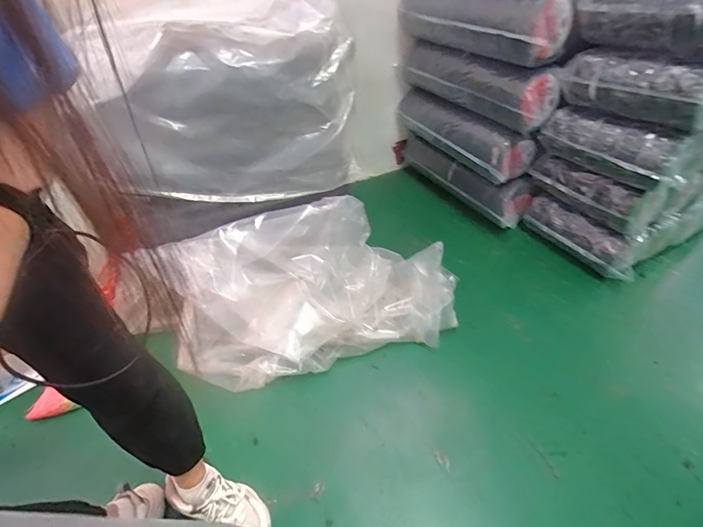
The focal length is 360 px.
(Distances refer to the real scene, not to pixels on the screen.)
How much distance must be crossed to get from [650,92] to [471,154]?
1.757 ft

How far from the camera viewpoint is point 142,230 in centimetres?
110.4

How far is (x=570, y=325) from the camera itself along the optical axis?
1.128 m

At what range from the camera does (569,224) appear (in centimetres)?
124.7

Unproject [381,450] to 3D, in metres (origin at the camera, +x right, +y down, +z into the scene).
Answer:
(0.074, 0.457, 0.878)

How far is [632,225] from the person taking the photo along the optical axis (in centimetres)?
109.1

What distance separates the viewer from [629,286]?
1.230m

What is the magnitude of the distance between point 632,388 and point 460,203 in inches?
35.17

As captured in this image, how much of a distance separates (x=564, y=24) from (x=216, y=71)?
0.994m

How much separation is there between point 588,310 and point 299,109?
3.688 ft

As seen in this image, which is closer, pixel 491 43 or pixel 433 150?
pixel 491 43

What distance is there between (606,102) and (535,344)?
2.353ft

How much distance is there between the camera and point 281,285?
1049 millimetres

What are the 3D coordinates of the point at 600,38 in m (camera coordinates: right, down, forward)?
(0.632, -0.572, 0.912)

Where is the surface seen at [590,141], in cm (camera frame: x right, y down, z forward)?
(70.7, -36.1, 106.0)

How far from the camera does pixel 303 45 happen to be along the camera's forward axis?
3.556 ft

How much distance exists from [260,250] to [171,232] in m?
0.295

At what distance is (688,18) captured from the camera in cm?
77.9

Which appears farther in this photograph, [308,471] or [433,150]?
[433,150]

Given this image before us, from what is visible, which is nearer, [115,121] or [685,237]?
[115,121]

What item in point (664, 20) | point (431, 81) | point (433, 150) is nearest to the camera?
point (664, 20)

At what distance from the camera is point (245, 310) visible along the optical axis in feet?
3.413

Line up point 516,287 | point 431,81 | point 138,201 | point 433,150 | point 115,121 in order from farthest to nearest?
point 433,150, point 431,81, point 516,287, point 138,201, point 115,121
